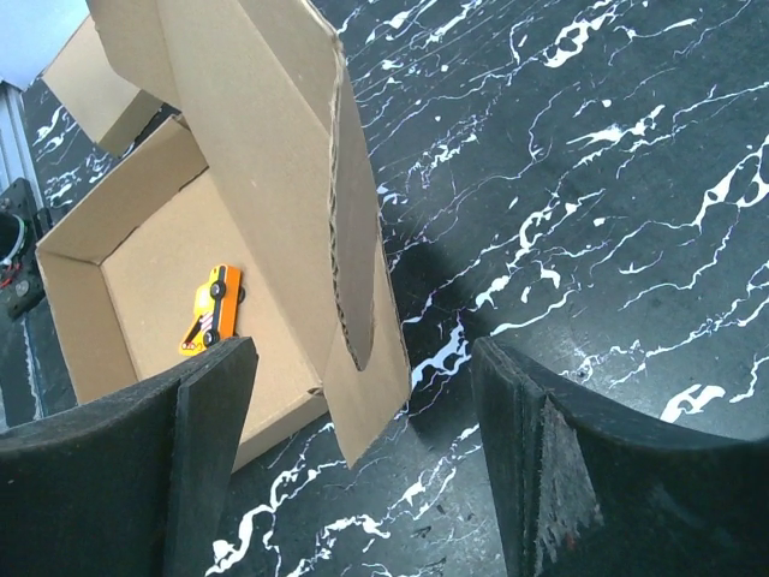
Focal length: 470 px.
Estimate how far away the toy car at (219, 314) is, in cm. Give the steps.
True size: about 3.4 cm
Edges: (195, 306), (235, 319)
Size in the image = sqrt((235 - 195)^2 + (319 - 306)^2) = 42 px
Distance from the camera = focal length * true size / size in the image = 470 * 3.4 / 42 = 38.0 cm
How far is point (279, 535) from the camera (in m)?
0.34
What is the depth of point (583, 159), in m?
0.33
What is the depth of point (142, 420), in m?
0.08
